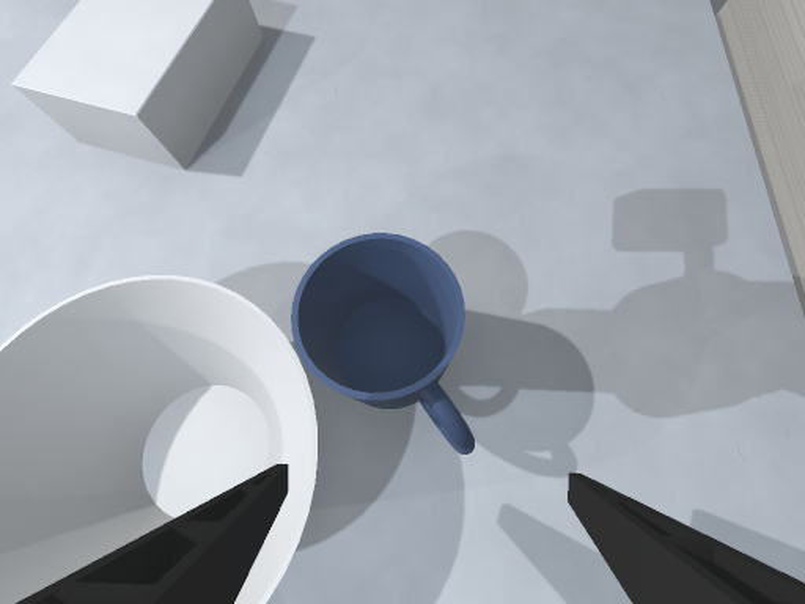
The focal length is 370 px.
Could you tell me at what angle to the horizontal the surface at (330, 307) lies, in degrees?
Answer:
90
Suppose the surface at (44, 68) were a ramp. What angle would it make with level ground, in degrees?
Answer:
0
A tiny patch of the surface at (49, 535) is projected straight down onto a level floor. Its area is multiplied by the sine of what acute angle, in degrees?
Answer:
33
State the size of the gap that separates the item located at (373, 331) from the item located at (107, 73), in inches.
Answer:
7.4
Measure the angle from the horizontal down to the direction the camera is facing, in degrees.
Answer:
72
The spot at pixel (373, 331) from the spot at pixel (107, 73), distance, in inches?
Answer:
10.4
